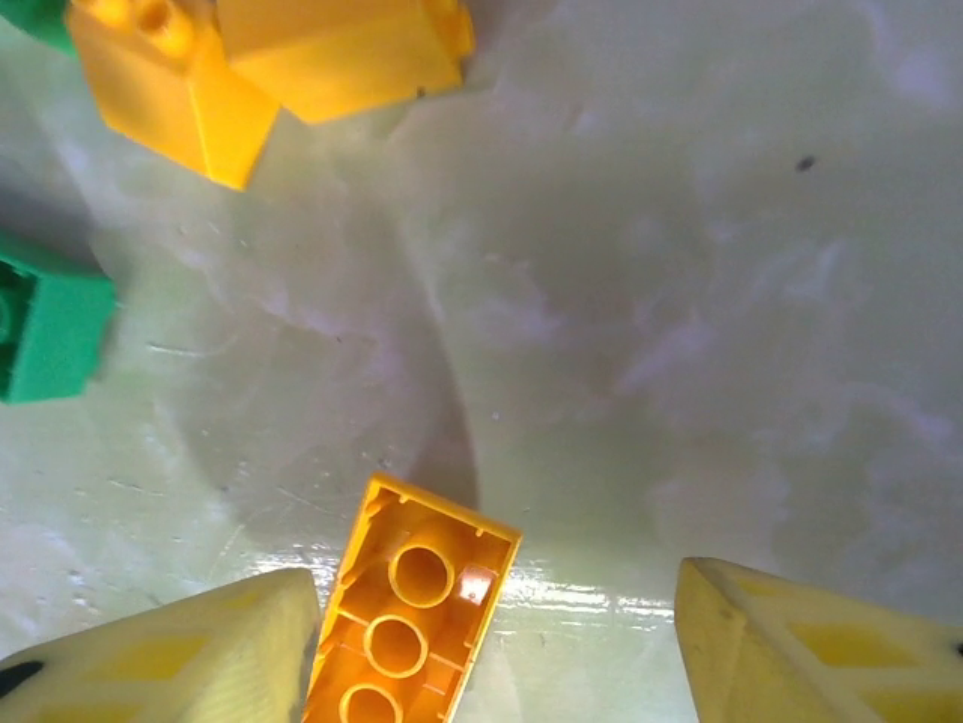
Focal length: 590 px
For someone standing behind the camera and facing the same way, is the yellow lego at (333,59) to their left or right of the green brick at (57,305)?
Right.
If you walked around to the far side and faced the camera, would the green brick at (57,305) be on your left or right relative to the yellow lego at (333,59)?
Right.
